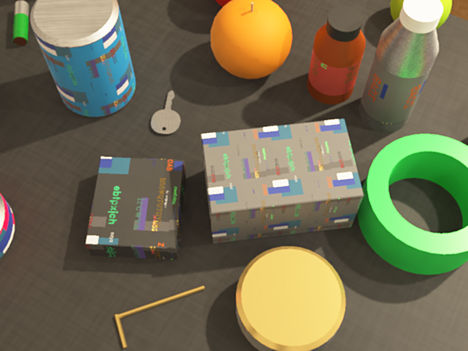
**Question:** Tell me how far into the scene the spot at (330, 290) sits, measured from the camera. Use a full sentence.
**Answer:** The camera sees the spot at (330, 290) at a depth of 48.0 centimeters.

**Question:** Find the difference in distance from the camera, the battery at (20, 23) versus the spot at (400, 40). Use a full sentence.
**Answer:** The battery at (20, 23) is more remote from the camera than the spot at (400, 40) by 14.3 centimeters.

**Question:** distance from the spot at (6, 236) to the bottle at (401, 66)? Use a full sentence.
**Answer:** In the real scene, the spot at (6, 236) and the bottle at (401, 66) are separated by 35.7 centimeters, point to point.

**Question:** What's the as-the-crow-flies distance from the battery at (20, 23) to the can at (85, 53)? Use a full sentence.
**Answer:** The can at (85, 53) lies at a distance from the battery at (20, 23) of about 16.6 centimeters.

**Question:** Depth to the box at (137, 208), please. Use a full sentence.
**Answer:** Looking through the camera, the box at (137, 208) is about 52.2 centimeters away.

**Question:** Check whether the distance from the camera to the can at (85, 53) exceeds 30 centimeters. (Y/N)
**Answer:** Y

